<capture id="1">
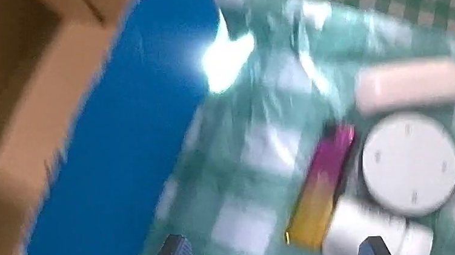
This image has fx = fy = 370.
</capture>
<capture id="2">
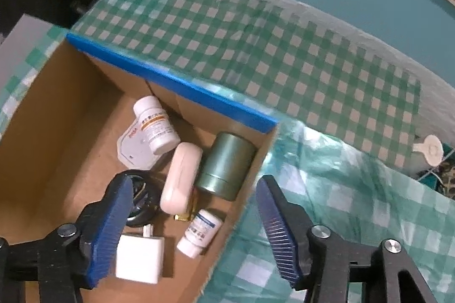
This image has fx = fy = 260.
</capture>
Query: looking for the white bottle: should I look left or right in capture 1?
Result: right
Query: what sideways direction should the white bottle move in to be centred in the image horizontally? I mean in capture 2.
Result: right
